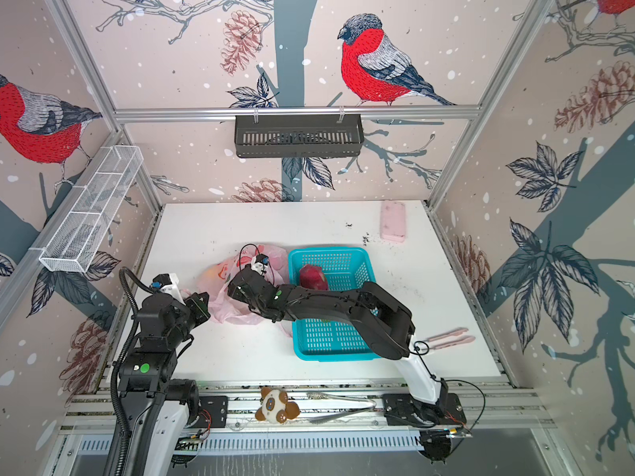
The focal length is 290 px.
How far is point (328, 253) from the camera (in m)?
0.96
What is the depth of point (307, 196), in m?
1.27
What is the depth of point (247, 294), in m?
0.72
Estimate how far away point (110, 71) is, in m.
0.88
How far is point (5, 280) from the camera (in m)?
0.60
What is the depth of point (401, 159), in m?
1.15
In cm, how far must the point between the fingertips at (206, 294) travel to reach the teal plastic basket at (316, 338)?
36.1
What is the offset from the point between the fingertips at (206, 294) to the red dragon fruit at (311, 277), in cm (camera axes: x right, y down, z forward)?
29.3, -1.8, 15.9
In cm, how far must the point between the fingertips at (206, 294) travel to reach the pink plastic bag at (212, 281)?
17.4
